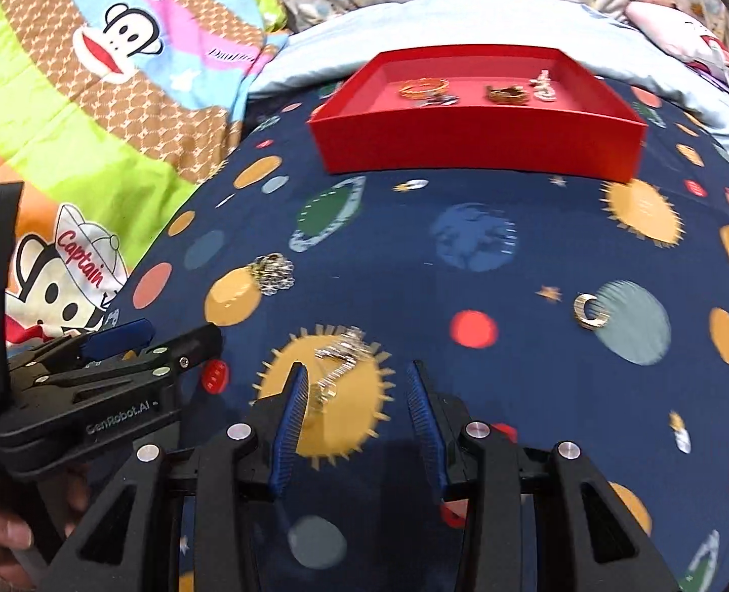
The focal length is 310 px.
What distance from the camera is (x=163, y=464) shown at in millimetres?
59

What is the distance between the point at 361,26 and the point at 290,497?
0.913m

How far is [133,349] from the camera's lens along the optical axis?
175 millimetres

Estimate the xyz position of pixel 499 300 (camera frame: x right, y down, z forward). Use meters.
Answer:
(0.066, 0.002, 0.144)

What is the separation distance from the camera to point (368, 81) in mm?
295

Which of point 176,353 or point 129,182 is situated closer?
point 176,353

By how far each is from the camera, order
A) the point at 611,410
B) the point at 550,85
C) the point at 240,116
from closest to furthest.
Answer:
the point at 611,410, the point at 550,85, the point at 240,116

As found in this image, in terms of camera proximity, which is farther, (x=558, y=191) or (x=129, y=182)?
(x=129, y=182)

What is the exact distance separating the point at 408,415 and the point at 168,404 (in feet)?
0.317

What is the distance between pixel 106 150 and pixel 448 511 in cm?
52.3

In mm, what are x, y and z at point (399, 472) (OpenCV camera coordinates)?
(14, 71, 112)

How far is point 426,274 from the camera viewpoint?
16.4 cm

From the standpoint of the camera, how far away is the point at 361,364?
14.4 centimetres

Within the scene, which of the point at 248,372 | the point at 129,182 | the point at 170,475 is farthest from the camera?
the point at 129,182

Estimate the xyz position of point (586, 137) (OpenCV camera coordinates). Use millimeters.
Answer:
(144, -101, 145)

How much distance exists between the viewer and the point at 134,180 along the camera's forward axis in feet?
1.031

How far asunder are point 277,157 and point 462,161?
195 millimetres

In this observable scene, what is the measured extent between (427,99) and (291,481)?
364 millimetres

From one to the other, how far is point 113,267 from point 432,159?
14.73 inches

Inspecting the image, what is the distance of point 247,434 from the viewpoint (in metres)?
0.073

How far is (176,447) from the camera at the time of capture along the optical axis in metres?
0.138

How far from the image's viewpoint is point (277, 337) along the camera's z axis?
16.5cm

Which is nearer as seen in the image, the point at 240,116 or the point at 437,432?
the point at 437,432
